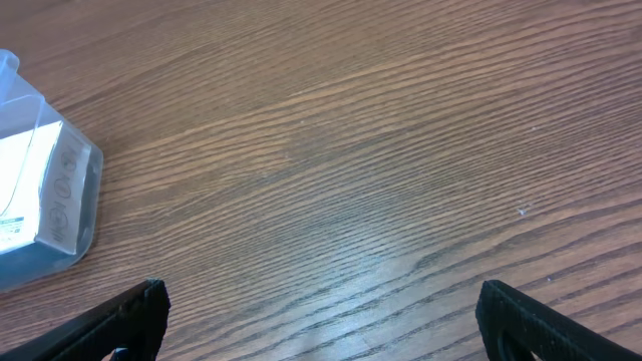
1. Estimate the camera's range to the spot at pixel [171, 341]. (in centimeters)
19.1
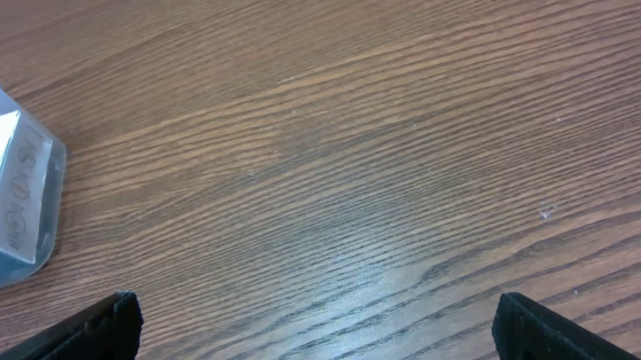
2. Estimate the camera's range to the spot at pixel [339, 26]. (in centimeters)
29.9
